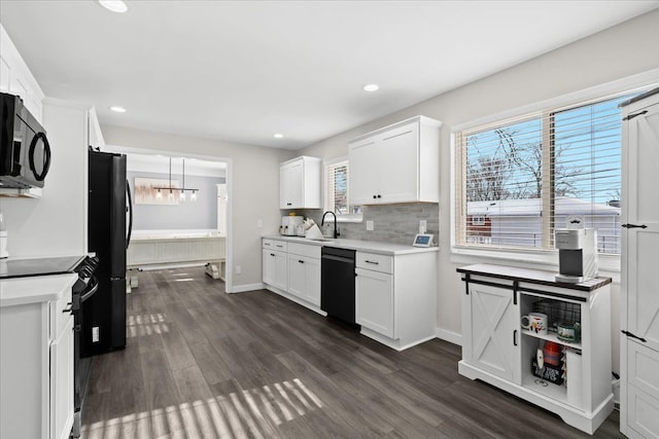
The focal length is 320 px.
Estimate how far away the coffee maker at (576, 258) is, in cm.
199.4
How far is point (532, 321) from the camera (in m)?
2.100
